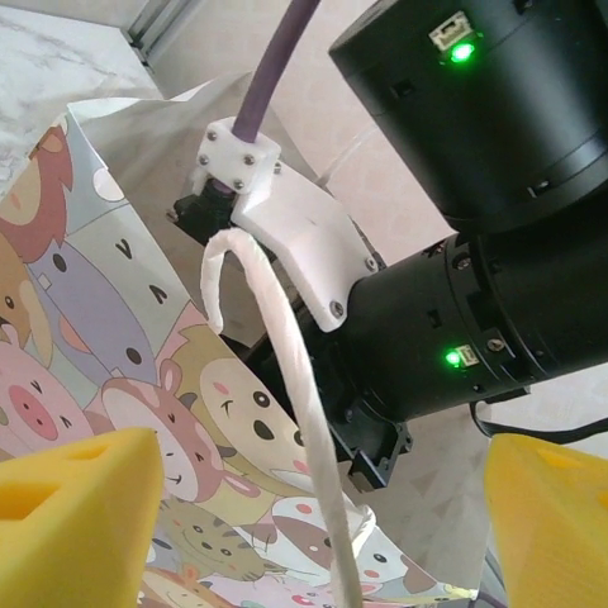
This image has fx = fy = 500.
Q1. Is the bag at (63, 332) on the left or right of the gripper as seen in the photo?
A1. left

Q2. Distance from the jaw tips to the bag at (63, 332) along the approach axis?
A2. about 72 millimetres

